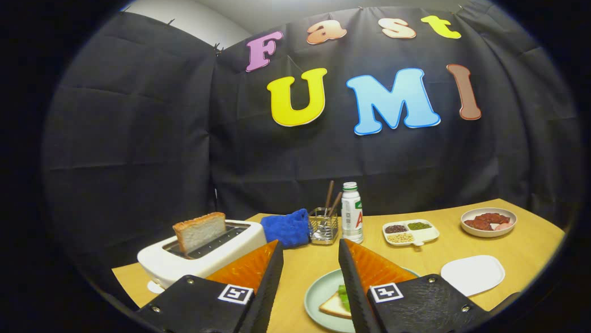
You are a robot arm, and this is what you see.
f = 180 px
- how far away is the blue cloth at (x=287, y=228) from the camera in this shot
(Unit: millimetres) A rough figure will do.
- 529 millimetres.
- Tell me the distance from the viewpoint to the pale green plate at (x=317, y=297). (Unit: millimetres) A rough figure will do.
- The pale green plate at (x=317, y=297) sits about 241 millimetres away.
- Estimate depth: the point at (x=281, y=135). (Unit: millimetres) A rough figure will do.
- About 846 millimetres from the camera.
- Where along the depth axis is the bottle at (x=351, y=212), counting from the camera, in millimetres? A rough figure will do.
- Maybe 457 millimetres.
- Depth to the divided dish at (x=410, y=232), please. (Unit: millimetres) A rough figure will do.
- Looks like 432 millimetres.
- Quick sanity check: the point at (x=433, y=97) more than 1000 millimetres out from the camera? True or false?
- False
